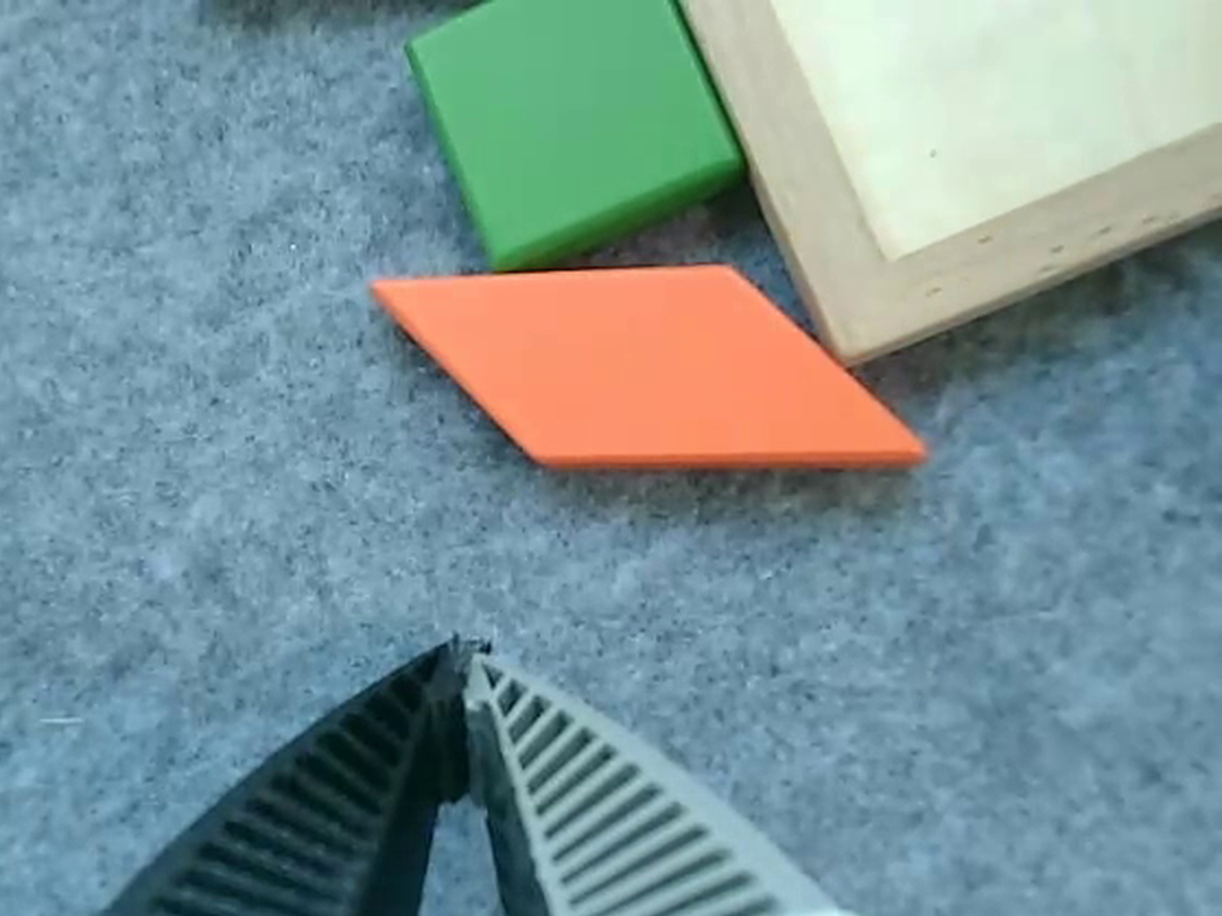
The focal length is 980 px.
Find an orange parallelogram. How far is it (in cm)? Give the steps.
Pixel: (602, 366)
Endpoints: (649, 269), (649, 466)
Span in the image = 466 - 269 = 197 px
True span ≈ 2.5 cm
Distance from the camera = focal length * true span / span in the image = 980 * 2.5 / 197 = 12.4 cm
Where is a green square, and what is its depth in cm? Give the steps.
Pixel: (578, 114)
Endpoints: (451, 160), (698, 59)
Span in the image = sqrt((698 - 451)^2 + (160 - 59)^2) = 267 px
True span ≈ 3.4 cm
Distance from the camera = focal length * true span / span in the image = 980 * 3.4 / 267 = 12.5 cm
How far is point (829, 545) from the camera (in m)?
0.129
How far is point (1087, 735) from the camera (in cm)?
12.1
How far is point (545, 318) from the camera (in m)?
0.128
